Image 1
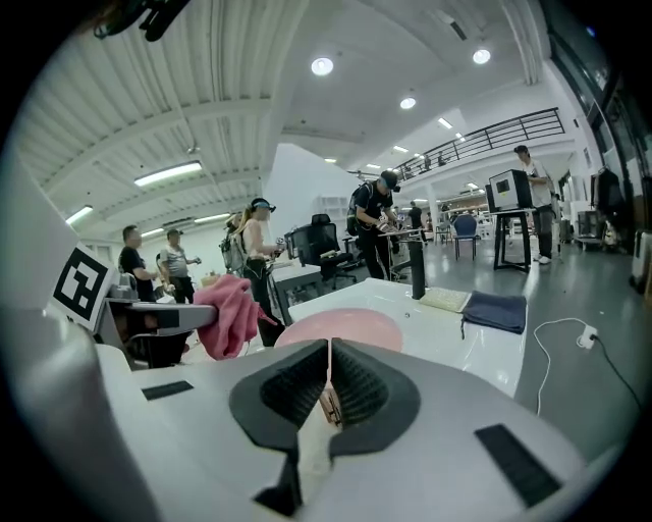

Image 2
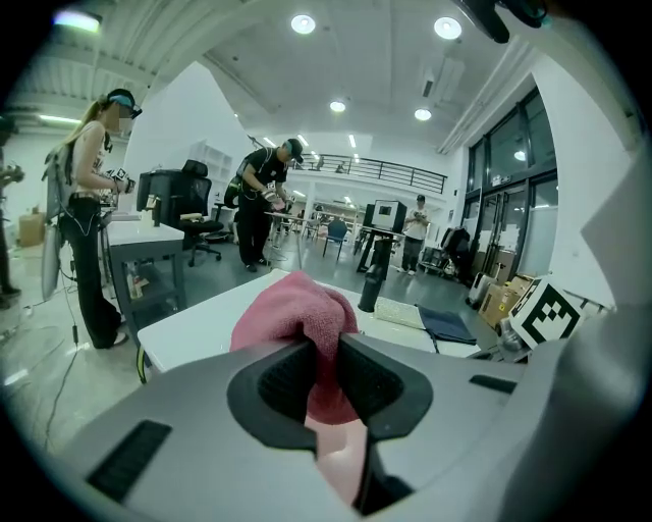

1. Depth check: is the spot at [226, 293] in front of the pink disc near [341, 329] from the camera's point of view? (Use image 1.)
yes
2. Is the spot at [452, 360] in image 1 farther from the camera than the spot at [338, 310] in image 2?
yes
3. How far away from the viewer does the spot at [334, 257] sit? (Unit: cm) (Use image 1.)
232.8
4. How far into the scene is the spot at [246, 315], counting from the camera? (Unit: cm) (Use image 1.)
18.4
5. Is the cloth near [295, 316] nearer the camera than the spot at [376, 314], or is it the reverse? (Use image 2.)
cloth near [295, 316]
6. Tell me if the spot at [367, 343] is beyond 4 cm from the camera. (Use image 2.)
yes
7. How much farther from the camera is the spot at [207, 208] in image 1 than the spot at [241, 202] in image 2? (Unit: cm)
221.9
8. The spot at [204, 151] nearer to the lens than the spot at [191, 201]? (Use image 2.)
no
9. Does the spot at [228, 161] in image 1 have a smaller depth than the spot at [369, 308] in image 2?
no
